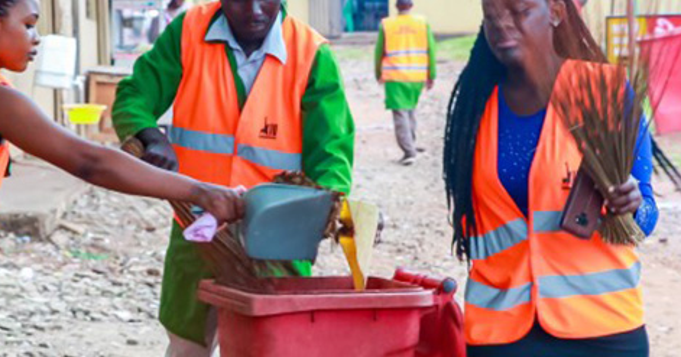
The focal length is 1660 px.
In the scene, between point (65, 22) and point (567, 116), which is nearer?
point (567, 116)

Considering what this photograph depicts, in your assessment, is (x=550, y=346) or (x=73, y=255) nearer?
(x=550, y=346)

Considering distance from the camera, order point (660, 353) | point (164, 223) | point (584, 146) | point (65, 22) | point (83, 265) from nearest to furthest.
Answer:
point (584, 146), point (660, 353), point (83, 265), point (164, 223), point (65, 22)

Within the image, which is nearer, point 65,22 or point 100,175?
point 100,175

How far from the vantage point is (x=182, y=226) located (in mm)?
4548

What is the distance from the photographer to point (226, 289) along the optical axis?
386cm

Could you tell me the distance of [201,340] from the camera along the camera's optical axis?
4816 millimetres

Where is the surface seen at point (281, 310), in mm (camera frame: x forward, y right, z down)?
(3699, -132, 294)

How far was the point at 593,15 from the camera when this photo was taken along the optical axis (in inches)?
151

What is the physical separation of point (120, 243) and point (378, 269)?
5.47ft

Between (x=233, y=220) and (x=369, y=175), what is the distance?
11.3 metres

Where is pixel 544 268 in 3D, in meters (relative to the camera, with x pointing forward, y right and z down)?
(3.66, 0.44, 0.20)

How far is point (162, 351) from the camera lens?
7.77m

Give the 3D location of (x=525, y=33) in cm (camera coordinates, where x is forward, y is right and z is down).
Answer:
(375, 41, -32)

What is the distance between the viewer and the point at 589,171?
3650mm

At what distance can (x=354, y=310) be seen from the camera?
375cm

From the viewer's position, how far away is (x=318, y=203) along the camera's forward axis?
3.83 meters

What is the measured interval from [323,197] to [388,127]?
53.8 feet

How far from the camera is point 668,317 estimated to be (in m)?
8.89

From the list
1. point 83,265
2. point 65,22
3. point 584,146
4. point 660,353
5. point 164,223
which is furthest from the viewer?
point 65,22

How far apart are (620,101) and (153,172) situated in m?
1.05

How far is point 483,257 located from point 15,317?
15.3 ft

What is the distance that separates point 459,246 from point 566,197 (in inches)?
13.0
